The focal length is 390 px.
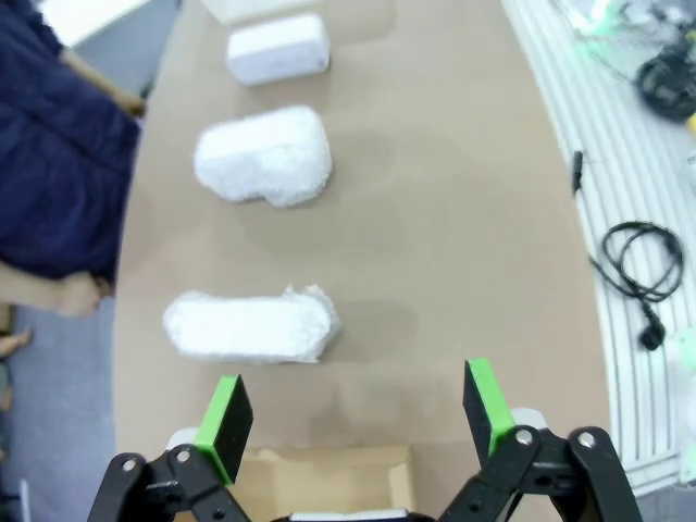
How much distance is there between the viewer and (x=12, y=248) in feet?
1.517

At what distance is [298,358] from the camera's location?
0.345 m

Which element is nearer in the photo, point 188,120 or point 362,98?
point 362,98

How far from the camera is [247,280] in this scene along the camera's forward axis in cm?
44.9

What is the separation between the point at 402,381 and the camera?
0.387 meters

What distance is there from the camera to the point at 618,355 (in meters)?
0.458

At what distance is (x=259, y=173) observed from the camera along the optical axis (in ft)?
1.342

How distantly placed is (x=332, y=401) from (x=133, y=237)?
0.358m

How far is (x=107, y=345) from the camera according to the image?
1.570 meters

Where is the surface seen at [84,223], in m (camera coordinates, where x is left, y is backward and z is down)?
(0.444, -0.550, -0.073)

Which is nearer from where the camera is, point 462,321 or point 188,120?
point 462,321

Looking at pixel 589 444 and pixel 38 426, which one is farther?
pixel 38 426

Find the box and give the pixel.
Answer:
(327,472)

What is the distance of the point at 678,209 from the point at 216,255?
70.9 cm

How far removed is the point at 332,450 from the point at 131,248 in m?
0.382

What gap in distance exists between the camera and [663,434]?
1.344ft

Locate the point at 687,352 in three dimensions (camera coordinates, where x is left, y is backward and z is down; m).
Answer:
(-0.496, -0.419, 0.126)

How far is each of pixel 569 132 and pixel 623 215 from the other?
6.44 inches
